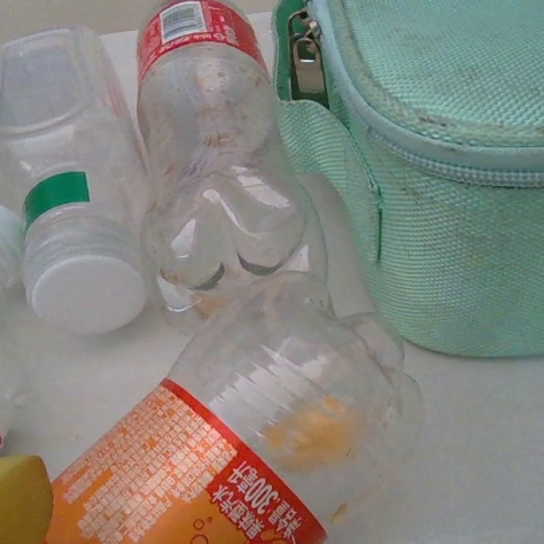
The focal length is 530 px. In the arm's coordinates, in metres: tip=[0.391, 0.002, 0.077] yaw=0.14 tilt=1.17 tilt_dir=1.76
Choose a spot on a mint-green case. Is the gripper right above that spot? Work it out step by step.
Mint-green case: at (519, 177)
Going straight down, the gripper lands at: (323, 537)
Offset right in the image ≈ 0.050 m
Offset up in the image ≈ 0.065 m
Image right, in the arm's axes = (cos(yaw), sin(yaw)) = (cos(0.14), sin(0.14)) = (0.990, 0.140)
Image up, in the arm's axes = (-sin(yaw), cos(yaw)) = (-0.140, 0.990)
Move = offset right · image right + offset up · image up = 0.050 · (0.990, 0.140) + 0.065 · (-0.140, 0.990) = (0.040, 0.071) m
New position = tip + move = (0.391, 0.002) + (0.040, 0.071) = (0.431, 0.073) m
Distance to move = √(0.040² + 0.071²) = 0.081 m
Lined up (within 0.02 m)? 0.081 ≥ 0.02, so no
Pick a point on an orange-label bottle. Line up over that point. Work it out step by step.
Orange-label bottle: at (237, 485)
Going straight down, the gripper lands at: (323, 537)
Offset right in the image ≈ -0.016 m
Offset up in the image ≈ 0.006 m
Image right, in the arm's axes = (cos(yaw), sin(yaw)) = (cos(0.14), sin(0.14)) = (0.990, 0.140)
Image up, in the arm's axes = (-sin(yaw), cos(yaw)) = (-0.140, 0.990)
Move = offset right · image right + offset up · image up = -0.016 · (0.990, 0.140) + 0.006 · (-0.140, 0.990) = (-0.017, 0.004) m
New position = tip + move = (0.391, 0.002) + (-0.017, 0.004) = (0.374, 0.006) m
Distance to move = √((-0.017)² + 0.004²) = 0.017 m
Lined up before the move (within 0.02 m)? 0.017 < 0.02, so yes
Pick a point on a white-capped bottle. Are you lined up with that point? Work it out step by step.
White-capped bottle: at (75, 231)
Going straight down, the gripper lands at: (323, 537)
Offset right in the image ≈ -0.083 m
Offset up in the image ≈ 0.098 m
Image right, in the arm's axes = (cos(yaw), sin(yaw)) = (cos(0.14), sin(0.14)) = (0.990, 0.140)
Image up, in the arm's axes = (-sin(yaw), cos(yaw)) = (-0.140, 0.990)
Move = offset right · image right + offset up · image up = -0.083 · (0.990, 0.140) + 0.098 · (-0.140, 0.990) = (-0.096, 0.085) m
New position = tip + move = (0.391, 0.002) + (-0.096, 0.085) = (0.295, 0.087) m
Distance to move = √((-0.096)² + 0.085²) = 0.128 m
Lined up (within 0.02 m)? 0.128 ≥ 0.02, so no
